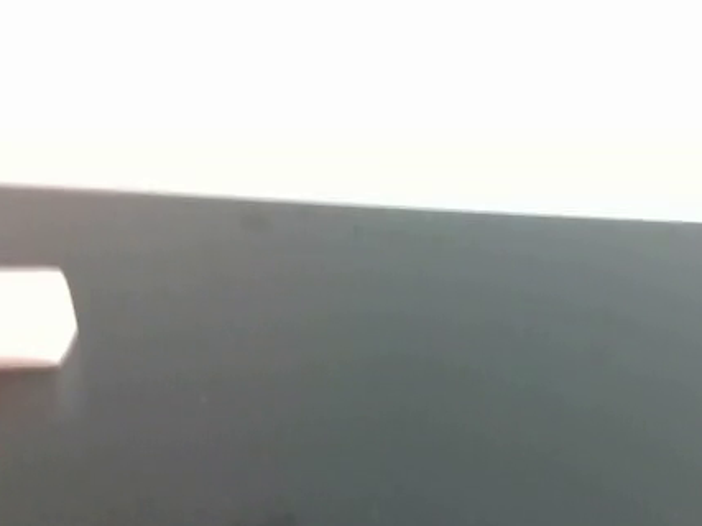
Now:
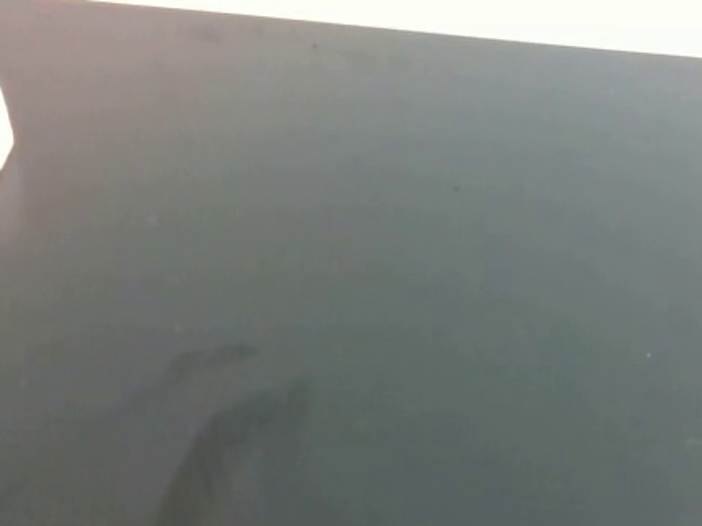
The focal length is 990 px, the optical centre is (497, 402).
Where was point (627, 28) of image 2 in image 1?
[643, 198]
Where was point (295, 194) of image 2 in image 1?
[335, 366]
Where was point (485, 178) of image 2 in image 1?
[513, 344]
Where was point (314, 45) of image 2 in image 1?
[354, 226]
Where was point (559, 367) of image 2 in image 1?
out of view
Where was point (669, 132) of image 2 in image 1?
[687, 293]
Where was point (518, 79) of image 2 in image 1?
[543, 249]
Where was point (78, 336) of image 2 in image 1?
[132, 510]
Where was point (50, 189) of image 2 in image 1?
[109, 371]
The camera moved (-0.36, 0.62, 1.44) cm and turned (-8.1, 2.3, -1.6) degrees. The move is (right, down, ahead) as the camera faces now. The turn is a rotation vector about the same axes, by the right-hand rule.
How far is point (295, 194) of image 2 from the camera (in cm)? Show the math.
In image 1: (335, 366)
Lens distortion: small
With the camera's turn undone = (335, 366) rotated by (8.1, -2.3, 1.6) degrees = (294, 218)
Parallax in y = 218 - 194 = 24 px
Pixels from centre = 218 - 402 = -184 px
Depth = (focal length * move down - pixels from centre * move ahead) / parallax = (990 * 0.62 - (-184) * 1.44) / 24 = (613.8 - (-264.96)) / 24 = 878.76 / 24 = 36.6 cm
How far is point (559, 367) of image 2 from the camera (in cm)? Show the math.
In image 1: out of view, so can't triangulate
Estimated depth: about 29.6 cm
